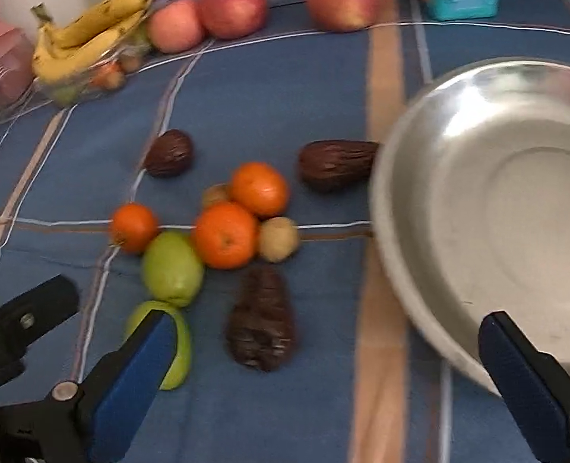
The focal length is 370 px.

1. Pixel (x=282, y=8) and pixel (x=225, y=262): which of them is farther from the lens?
Pixel (x=282, y=8).
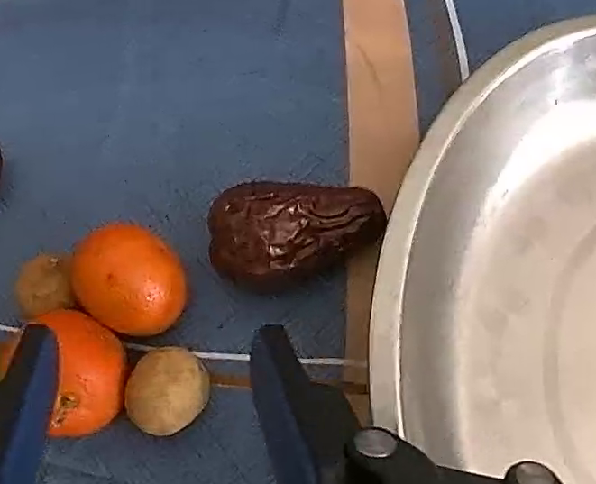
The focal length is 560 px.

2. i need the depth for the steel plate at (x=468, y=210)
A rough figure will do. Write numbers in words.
Seventeen centimetres.
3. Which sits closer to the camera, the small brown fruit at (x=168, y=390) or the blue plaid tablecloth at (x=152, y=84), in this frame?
The small brown fruit.
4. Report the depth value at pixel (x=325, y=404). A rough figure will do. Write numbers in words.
Nine centimetres.
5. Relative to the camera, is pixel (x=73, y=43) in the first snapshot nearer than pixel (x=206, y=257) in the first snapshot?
No.
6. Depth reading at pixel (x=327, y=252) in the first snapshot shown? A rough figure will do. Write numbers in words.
Twenty-one centimetres.
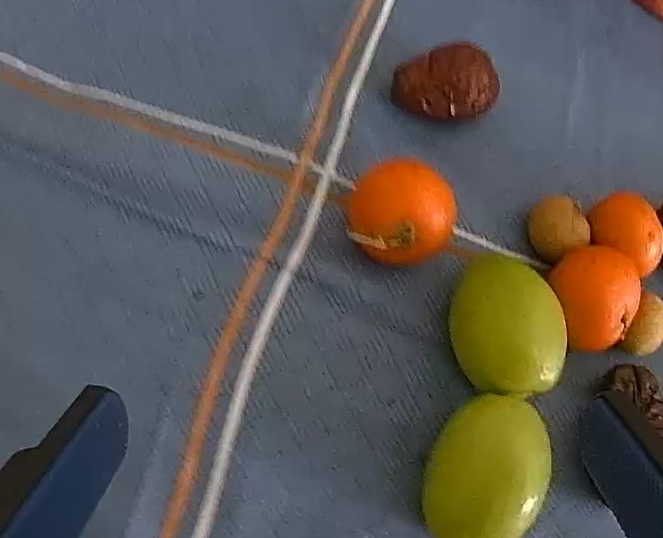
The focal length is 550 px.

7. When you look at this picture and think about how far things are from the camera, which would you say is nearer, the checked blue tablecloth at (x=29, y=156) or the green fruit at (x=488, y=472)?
The green fruit.
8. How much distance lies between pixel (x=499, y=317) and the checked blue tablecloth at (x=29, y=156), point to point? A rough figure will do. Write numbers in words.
Eighteen centimetres.
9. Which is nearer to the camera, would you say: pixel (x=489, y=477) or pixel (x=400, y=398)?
Pixel (x=489, y=477).
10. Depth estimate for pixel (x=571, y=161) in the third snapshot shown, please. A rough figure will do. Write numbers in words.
Twenty-three centimetres.
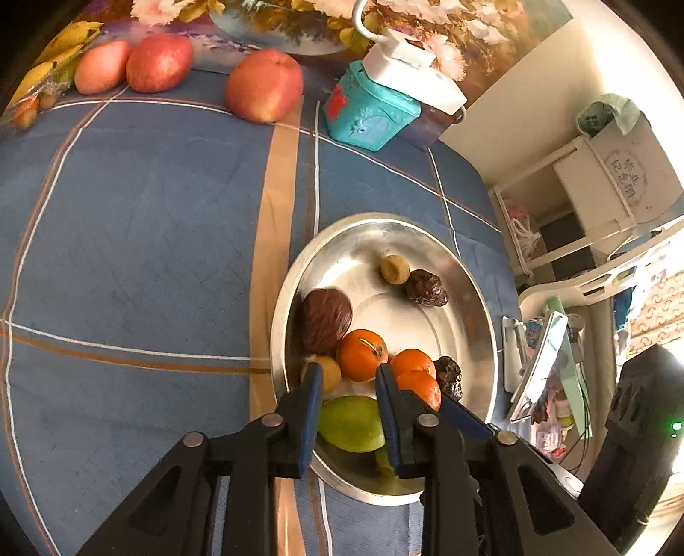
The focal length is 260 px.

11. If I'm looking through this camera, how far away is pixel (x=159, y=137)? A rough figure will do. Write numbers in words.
Fourteen centimetres.
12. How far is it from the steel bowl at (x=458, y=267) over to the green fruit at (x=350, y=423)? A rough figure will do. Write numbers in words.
Nineteen centimetres.
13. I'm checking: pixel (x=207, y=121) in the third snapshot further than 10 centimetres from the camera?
Yes.
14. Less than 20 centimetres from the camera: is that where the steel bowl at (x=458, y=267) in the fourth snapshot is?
No.
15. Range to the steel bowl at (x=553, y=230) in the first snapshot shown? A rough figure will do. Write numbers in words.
Seventeen centimetres.
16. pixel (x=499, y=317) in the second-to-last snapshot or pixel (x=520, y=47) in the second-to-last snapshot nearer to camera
Pixel (x=499, y=317) in the second-to-last snapshot.
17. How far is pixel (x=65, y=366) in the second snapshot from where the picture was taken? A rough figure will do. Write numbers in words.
Fourteen centimetres.
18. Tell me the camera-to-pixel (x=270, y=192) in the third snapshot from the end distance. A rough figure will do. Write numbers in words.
Sixteen centimetres.
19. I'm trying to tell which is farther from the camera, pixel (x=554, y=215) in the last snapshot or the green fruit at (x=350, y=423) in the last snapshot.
Pixel (x=554, y=215) in the last snapshot.
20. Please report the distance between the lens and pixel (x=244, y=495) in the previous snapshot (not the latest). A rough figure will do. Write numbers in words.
Sixteen centimetres.
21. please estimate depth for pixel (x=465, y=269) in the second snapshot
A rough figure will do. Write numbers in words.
Seventeen centimetres.
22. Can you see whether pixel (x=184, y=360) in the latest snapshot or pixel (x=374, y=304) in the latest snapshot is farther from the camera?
Pixel (x=374, y=304) in the latest snapshot.
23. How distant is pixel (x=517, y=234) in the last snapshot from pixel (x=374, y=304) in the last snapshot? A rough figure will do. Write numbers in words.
Forty-four centimetres.
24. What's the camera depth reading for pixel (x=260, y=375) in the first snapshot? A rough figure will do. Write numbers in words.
Nineteen centimetres.
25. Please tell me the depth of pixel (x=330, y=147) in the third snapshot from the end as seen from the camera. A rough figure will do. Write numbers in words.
Nineteen centimetres.
